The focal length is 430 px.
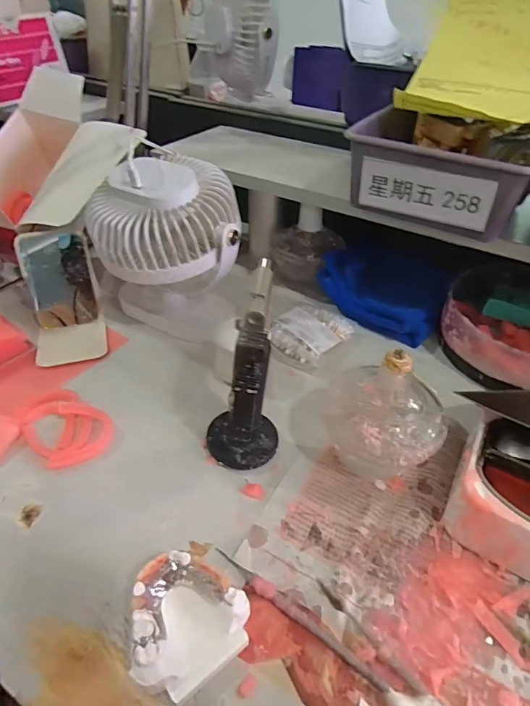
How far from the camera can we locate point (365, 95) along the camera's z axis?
1.799ft

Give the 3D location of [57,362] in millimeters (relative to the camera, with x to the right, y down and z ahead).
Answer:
(-216, 10, 446)

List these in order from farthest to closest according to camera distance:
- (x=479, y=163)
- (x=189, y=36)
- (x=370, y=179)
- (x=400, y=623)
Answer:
(x=189, y=36)
(x=370, y=179)
(x=479, y=163)
(x=400, y=623)

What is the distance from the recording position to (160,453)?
0.359 metres

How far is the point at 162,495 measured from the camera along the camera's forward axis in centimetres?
33.7

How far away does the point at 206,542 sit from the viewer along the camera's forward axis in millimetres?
310

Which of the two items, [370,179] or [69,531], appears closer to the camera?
[69,531]

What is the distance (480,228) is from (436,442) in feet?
0.618

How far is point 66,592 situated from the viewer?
281 millimetres

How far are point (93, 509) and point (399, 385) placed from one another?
0.246m

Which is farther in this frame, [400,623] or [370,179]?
[370,179]

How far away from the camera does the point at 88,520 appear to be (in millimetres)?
317

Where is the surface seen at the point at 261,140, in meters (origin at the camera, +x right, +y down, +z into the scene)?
(-0.005, -0.294, 0.593)

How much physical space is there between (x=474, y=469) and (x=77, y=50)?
1074 millimetres

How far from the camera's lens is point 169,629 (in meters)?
0.254

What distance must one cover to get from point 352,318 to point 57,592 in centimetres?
37.4

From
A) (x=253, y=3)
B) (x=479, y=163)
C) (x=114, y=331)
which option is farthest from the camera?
(x=253, y=3)

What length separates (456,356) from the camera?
0.454m

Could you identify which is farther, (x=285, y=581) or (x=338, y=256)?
(x=338, y=256)

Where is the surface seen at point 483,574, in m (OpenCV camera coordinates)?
(0.148, 0.150, 0.290)

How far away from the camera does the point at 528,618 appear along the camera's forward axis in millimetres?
273

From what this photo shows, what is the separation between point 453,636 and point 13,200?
660 mm

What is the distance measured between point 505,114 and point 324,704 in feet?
1.523
